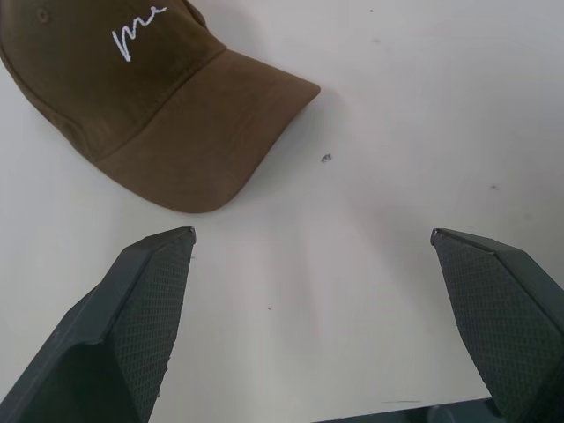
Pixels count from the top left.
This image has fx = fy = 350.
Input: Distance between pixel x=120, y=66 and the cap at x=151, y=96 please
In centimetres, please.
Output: It comes to 2.5 centimetres.
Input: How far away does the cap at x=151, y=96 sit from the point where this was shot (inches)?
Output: It's about 9.1 inches away.
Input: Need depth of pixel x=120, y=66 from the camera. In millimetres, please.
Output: Maybe 221 millimetres.
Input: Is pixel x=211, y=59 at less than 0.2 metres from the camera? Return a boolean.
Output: false
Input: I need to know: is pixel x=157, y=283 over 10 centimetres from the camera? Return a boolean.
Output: false
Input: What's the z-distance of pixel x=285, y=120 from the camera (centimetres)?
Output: The depth is 21.9 centimetres.
